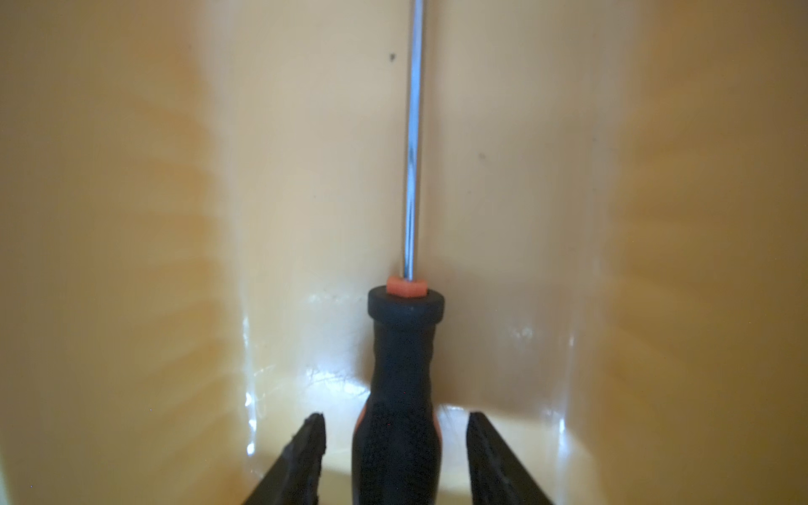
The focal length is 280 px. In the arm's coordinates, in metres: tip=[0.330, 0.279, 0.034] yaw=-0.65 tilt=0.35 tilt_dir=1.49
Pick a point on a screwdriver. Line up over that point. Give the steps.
Screwdriver: pixel (404, 349)
Where the gripper would land: (394, 424)
Error right in the image ≈ 0.003 m
Error up in the image ≈ 0.024 m
Image right, in the arm's axes = (cos(yaw), sin(yaw)) = (cos(-0.65), sin(-0.65)) = (0.796, -0.605)
Image up, in the arm's axes = (-sin(yaw), cos(yaw)) = (0.605, 0.796)
Move = error right × image right + error up × image up = 0.003 × (0.796, -0.605) + 0.024 × (0.605, 0.796) = (0.017, 0.017) m
New position = tip + move = (0.330, 0.279) + (0.017, 0.017) = (0.347, 0.296) m
Length of the move = √(0.017² + 0.017²) = 0.024 m
Lined up before moving (within 0.02 m)? 0.024 ≥ 0.02, so no
